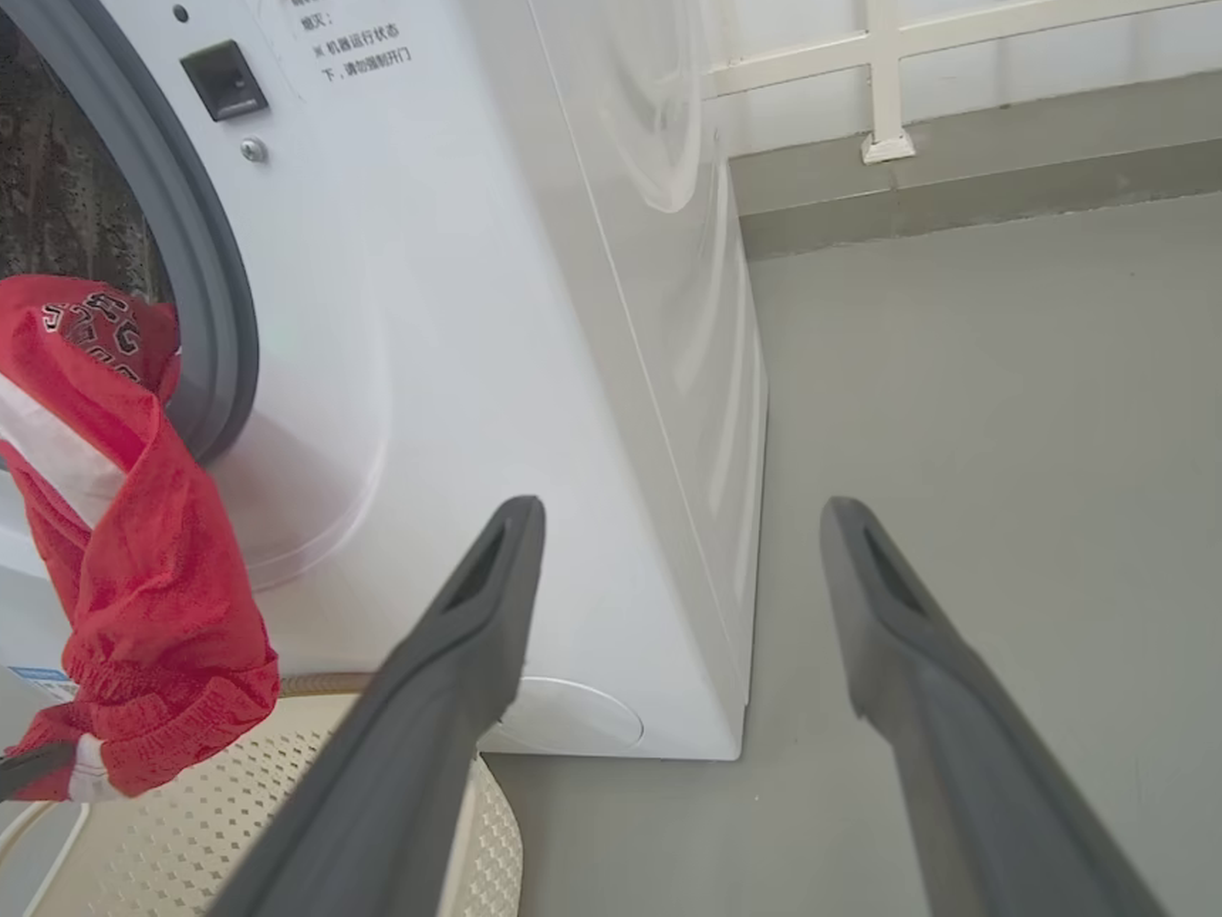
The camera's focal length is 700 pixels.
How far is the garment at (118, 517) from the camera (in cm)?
31.3
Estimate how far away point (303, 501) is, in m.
0.35
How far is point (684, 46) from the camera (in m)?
0.45
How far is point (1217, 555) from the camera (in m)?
0.48
